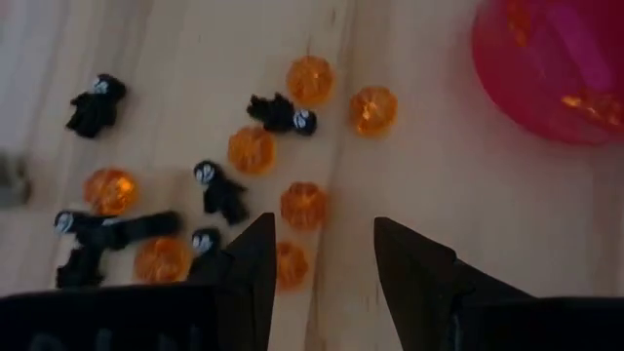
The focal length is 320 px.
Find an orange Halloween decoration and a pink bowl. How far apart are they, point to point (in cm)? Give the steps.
Orange Halloween decoration: at (109, 188), depth: about 15.9 cm
Pink bowl: at (549, 48), depth: about 15.6 cm
Gap across the image: about 23.2 cm
Depth gap = 15.9 - 15.6 = 0.3 cm
Total distance = sqrt(gap across the image^2 + depth gap^2) = sqrt(23.2^2 + 0.3^2) = 23.2 cm
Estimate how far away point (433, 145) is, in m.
0.16
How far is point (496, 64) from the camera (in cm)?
15.4
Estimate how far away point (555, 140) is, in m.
0.15
